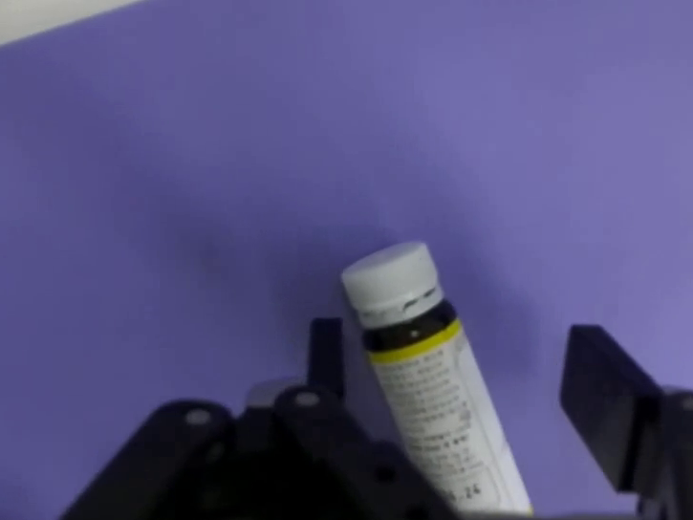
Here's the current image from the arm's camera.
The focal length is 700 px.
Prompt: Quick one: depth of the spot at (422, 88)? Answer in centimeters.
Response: The spot at (422, 88) sits about 17.4cm away.

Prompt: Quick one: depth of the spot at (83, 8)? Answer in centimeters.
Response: The spot at (83, 8) sits about 17.1cm away.

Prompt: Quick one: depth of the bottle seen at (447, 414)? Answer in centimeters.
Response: The bottle seen at (447, 414) sits about 16.0cm away.

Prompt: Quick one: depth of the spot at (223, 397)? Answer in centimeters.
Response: The spot at (223, 397) sits about 18.7cm away.

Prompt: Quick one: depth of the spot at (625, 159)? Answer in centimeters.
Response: The spot at (625, 159) sits about 17.7cm away.

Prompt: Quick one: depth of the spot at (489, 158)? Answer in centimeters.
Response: The spot at (489, 158) sits about 17.7cm away.

